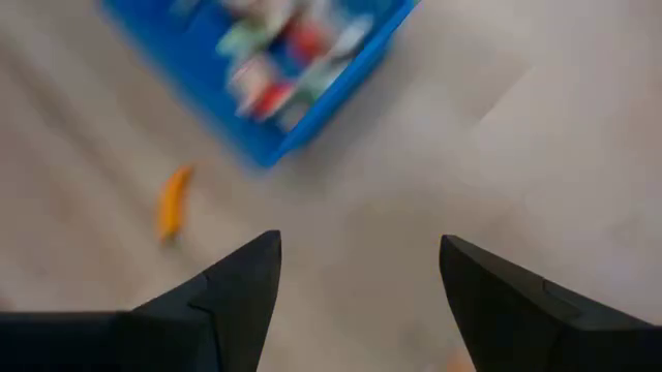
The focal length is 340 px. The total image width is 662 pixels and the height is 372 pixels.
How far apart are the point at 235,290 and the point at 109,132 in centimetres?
25.9

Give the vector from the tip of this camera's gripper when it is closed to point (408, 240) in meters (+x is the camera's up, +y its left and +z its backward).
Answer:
(-0.013, -0.035, -0.096)

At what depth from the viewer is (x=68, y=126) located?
10.74 inches

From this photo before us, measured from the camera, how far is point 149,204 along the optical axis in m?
0.254

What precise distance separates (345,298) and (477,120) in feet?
0.443

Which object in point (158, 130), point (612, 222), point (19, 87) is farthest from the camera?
point (19, 87)

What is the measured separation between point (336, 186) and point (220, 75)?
105 mm

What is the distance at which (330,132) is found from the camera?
216mm

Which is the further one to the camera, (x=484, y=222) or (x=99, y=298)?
(x=99, y=298)

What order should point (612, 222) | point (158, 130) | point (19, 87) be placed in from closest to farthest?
point (612, 222) < point (158, 130) < point (19, 87)

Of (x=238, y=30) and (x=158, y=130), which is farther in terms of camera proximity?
(x=158, y=130)

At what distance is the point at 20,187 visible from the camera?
0.289 metres

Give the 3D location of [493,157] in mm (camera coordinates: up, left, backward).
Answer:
(18, -92, -192)

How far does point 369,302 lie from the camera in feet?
0.696

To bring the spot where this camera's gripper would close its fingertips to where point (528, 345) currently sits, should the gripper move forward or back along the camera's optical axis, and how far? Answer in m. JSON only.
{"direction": "back", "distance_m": 0.043}

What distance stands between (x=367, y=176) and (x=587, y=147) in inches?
4.73

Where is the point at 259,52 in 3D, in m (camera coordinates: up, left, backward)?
(0.085, 0.045, -0.207)

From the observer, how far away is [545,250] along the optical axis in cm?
18.6

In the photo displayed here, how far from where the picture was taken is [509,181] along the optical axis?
0.190 metres

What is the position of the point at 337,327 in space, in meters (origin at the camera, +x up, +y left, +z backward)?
(-0.090, -0.003, -0.218)

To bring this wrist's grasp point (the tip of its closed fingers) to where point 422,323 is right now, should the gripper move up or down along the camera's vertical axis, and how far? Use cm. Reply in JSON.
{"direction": "down", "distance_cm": 6.4}

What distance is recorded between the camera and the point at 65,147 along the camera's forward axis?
0.274 metres

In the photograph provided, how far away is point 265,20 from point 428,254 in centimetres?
17.4

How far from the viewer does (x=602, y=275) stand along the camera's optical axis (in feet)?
0.588

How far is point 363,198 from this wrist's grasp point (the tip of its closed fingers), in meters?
0.104

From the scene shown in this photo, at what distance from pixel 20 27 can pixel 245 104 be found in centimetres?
24.7
